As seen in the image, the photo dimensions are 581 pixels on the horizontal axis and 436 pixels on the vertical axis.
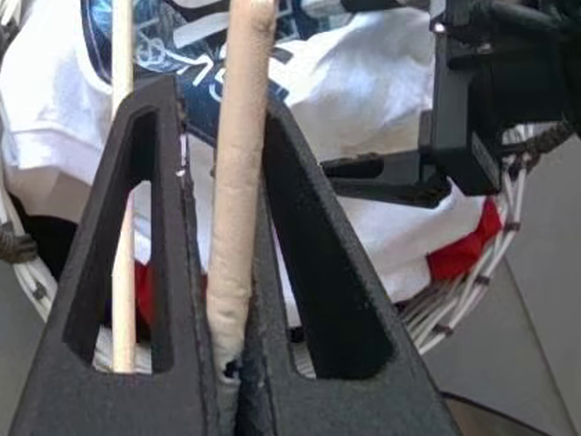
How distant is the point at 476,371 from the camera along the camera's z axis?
1.08 metres

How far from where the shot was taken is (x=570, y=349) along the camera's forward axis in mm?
1152

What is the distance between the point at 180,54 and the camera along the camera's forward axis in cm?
46.8

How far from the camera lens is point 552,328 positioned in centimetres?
114.0

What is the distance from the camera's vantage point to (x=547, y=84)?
38.5cm

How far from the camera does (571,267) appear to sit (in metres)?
1.16

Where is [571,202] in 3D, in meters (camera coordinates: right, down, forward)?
(0.328, -0.023, 1.167)

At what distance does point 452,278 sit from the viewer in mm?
629

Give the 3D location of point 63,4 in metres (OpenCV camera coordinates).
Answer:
(-0.122, -0.115, 0.469)

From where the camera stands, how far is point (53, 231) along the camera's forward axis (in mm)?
555

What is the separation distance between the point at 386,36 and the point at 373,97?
3.3cm

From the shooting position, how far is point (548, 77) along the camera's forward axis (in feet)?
1.26

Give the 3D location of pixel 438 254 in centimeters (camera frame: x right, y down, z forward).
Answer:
(9.1, 2.2, 61.2)
